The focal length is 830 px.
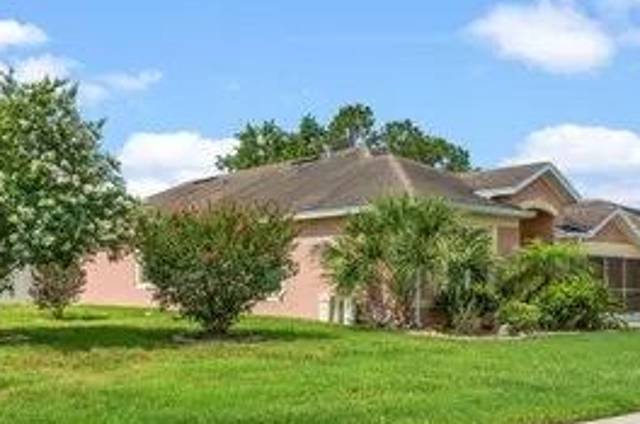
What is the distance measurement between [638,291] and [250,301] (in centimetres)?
1914

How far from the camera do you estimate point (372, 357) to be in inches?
496

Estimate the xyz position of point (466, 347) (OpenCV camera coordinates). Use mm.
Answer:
(2496, 2383, 14744)

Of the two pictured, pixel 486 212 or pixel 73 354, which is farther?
pixel 486 212

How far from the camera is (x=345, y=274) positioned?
19.2 metres

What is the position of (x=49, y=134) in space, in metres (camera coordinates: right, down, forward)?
(-4.56, -1.32, 13.59)

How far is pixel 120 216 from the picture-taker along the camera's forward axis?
14125 mm

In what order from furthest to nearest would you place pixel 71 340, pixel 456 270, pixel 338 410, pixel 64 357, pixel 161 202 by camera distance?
pixel 161 202, pixel 456 270, pixel 71 340, pixel 64 357, pixel 338 410

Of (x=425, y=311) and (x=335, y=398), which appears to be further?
(x=425, y=311)

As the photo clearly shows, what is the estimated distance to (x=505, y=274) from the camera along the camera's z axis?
66.6 feet

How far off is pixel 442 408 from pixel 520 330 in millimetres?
11511

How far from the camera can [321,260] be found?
20082 mm

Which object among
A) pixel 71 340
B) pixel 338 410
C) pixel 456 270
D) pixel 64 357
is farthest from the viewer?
pixel 456 270

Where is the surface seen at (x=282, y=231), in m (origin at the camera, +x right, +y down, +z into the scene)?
(-0.73, 0.37, 15.42)

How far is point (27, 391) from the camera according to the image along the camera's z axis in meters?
8.39

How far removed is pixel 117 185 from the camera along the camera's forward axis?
1402 cm

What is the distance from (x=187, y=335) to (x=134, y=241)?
2092 millimetres

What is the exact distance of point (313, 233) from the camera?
21.6m

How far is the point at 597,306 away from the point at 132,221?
12272mm

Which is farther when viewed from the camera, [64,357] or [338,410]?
[64,357]

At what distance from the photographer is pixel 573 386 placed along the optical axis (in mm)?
10473

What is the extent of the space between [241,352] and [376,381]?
3.23m

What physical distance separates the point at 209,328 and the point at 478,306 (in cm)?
686
